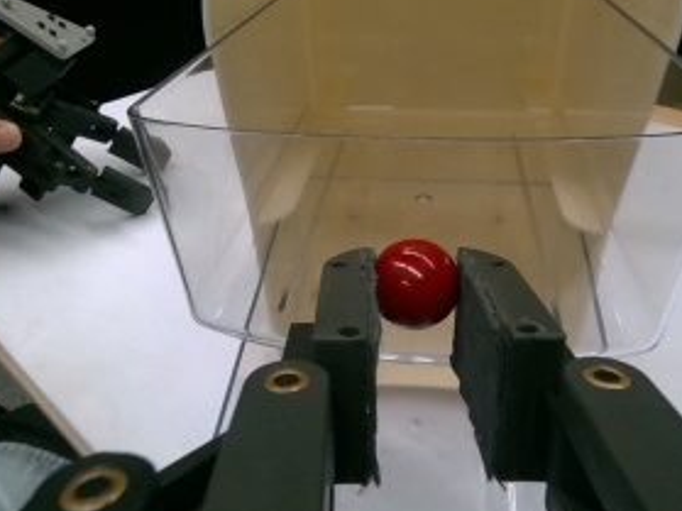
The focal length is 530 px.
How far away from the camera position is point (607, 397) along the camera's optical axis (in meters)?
0.064

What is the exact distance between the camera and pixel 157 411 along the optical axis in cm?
25.3

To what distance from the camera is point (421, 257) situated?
0.106 meters

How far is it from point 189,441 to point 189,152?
0.144m

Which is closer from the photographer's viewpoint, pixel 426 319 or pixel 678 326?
pixel 426 319

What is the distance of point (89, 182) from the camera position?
362mm

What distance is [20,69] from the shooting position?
33.8 cm

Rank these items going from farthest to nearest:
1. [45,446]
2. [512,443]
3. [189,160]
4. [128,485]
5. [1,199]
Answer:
[1,199]
[45,446]
[189,160]
[512,443]
[128,485]

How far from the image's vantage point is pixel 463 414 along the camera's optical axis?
240mm

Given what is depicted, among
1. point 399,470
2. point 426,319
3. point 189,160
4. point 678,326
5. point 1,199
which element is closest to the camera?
point 426,319

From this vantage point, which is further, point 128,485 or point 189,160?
point 189,160

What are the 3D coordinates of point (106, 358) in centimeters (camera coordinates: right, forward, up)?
(-12.2, 28.3, -5.3)

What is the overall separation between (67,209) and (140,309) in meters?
0.144

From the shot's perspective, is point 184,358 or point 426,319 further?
point 184,358

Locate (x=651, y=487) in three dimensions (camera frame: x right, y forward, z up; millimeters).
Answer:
(30, 50, -23)

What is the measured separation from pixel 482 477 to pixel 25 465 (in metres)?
0.255

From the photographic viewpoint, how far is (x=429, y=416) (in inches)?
9.48

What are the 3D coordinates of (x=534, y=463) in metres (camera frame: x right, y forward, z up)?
(0.029, 0.078, -0.031)

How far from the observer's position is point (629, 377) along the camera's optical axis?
0.067 metres

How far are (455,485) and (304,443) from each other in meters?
0.180

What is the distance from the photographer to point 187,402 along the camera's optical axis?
25.7 centimetres

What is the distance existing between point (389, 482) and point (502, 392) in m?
0.160

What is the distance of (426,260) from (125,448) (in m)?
0.194
